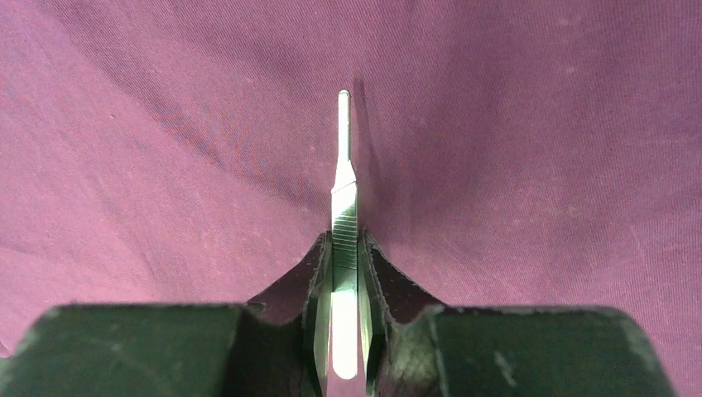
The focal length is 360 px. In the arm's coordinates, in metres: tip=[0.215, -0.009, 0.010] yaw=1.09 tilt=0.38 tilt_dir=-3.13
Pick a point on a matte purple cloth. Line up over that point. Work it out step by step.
Matte purple cloth: pixel (527, 99)
Spot straight below the gripper: (345, 240)
Gap right in the picture ≈ 0.057 m
Gap up in the picture ≈ 0.061 m
Picture right, in the arm's axes = (cos(yaw), sin(yaw)) = (cos(1.09), sin(1.09)) = (0.462, 0.887)
Picture up, in the arm's axes = (-sin(yaw), cos(yaw)) = (-0.887, 0.462)
Move = gap right * picture right + gap up * picture up = 0.057 * (0.462, 0.887) + 0.061 * (-0.887, 0.462) = (-0.028, 0.079) m
Target = tip + move = (0.215, -0.009) + (-0.028, 0.079) = (0.187, 0.070) m
Distance to move = sqrt((-0.028)^2 + 0.079^2) = 0.084 m
Lined up before the move (within 0.02 m)? 0.084 >= 0.02, so no
